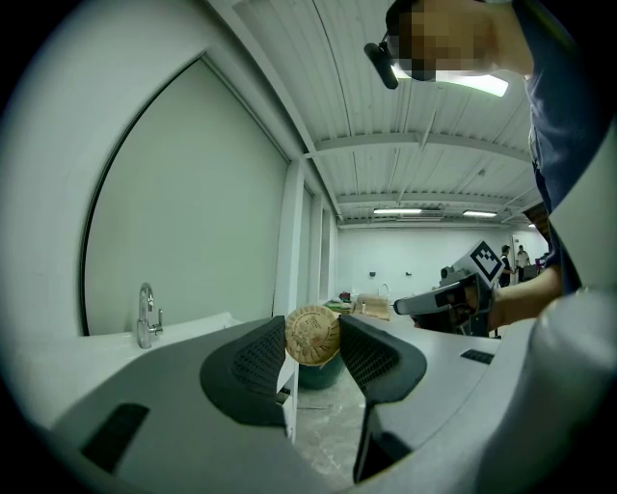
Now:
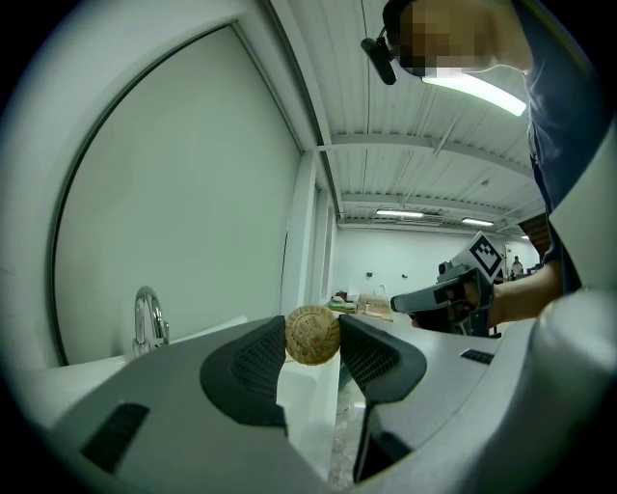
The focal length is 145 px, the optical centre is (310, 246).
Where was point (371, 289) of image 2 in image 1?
[375, 289]
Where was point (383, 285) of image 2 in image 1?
[386, 284]
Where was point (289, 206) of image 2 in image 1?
[278, 214]
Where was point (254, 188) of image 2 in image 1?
[238, 203]
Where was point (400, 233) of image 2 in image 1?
[401, 231]
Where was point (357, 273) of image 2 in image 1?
[359, 273]
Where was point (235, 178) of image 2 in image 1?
[218, 197]
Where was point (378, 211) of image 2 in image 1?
[375, 210]
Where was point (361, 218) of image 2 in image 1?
[361, 218]
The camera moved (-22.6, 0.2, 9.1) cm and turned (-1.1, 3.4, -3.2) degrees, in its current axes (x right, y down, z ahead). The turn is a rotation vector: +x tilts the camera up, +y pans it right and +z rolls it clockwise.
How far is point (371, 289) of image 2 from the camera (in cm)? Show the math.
Same point in image 1: (375, 289)
Lens distortion: small
Without the rotation = (375, 289) rotated by (1.1, -3.4, 3.2) degrees = (362, 288)
Disparity in x = 362 - 371 = -9 px, too small to triangulate
Depth: about 422.8 cm
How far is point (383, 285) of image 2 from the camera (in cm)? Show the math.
Same point in image 1: (386, 284)
Lens distortion: too large to triangulate
Depth: about 402.7 cm
